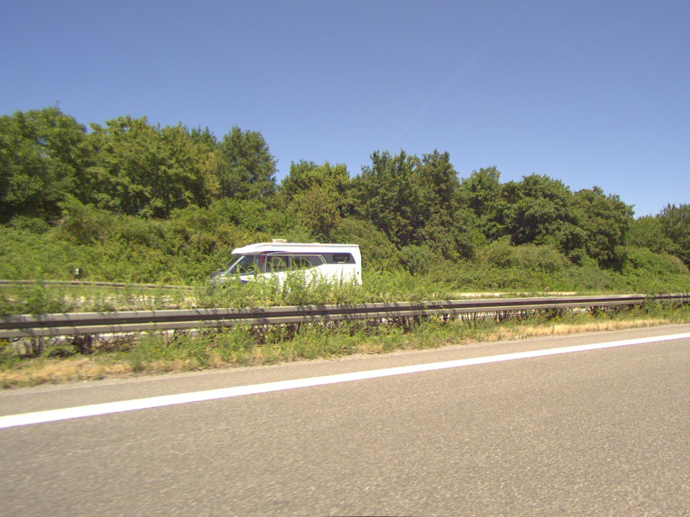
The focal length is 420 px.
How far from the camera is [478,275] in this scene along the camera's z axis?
3888 cm

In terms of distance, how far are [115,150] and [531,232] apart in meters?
43.6

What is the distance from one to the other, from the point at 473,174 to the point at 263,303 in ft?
158

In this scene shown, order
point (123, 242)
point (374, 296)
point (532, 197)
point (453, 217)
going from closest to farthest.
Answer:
point (374, 296)
point (123, 242)
point (453, 217)
point (532, 197)

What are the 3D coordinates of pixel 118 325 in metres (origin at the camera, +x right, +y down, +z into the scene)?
(-3.39, 0.98, 6.64)

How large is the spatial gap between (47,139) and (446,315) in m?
32.8

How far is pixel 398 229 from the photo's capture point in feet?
124

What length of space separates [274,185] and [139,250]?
46.6 ft

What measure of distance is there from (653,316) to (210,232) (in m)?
26.0

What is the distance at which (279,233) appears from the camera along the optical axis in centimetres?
3214

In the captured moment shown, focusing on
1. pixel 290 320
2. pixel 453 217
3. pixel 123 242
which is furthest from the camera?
pixel 453 217

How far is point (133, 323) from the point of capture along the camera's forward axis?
6.68 m

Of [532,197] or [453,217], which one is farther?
[532,197]

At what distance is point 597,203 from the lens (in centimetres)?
5164

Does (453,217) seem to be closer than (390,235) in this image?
No

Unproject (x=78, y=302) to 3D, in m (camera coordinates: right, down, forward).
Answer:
(-3.87, 0.62, 6.46)

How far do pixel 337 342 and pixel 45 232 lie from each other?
28181mm

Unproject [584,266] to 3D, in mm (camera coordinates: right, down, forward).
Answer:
(27635, 867, 47150)

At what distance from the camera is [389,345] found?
766 centimetres

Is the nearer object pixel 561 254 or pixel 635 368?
pixel 635 368

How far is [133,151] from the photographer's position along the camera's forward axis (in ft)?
104

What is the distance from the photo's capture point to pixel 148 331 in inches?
263

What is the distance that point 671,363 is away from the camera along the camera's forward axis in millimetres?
6324
